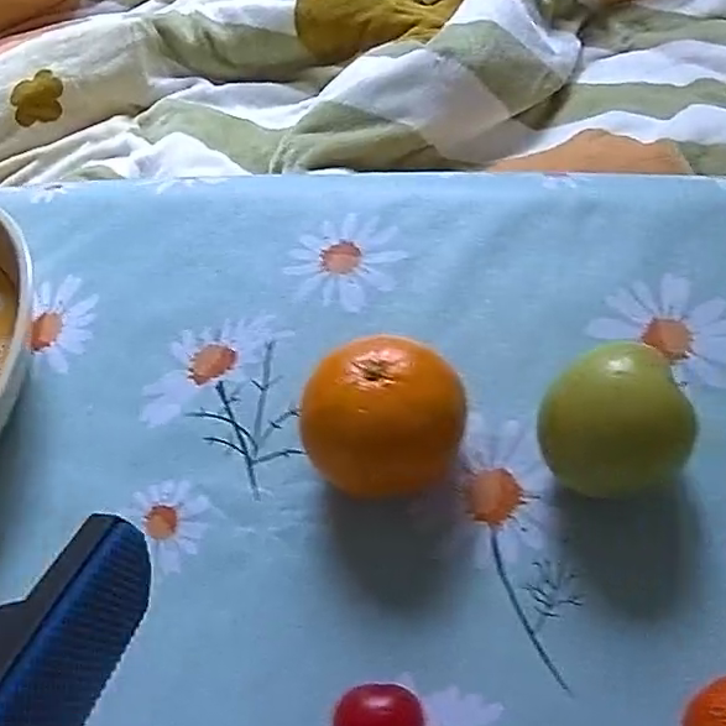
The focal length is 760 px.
Q1. Can you tell how far the orange seen at (379, 402) is from the camera? Roughly is fine.
A1. approx. 25 cm

Q2. Can you tell how far the green fruit seen at (619, 424) is from the camera? Roughly is fine.
A2. approx. 24 cm

Q3. Can you tell how far the cherry tomato seen at (379, 720) is from the camera? Roughly is fine.
A3. approx. 21 cm

Q4. What's the grasp width for the green fruit seen at (619, 424)? Roughly is fine.
A4. approx. 5 cm

Q5. I'm curious how wide the orange seen at (379, 402) is. Roughly is fine.
A5. approx. 6 cm

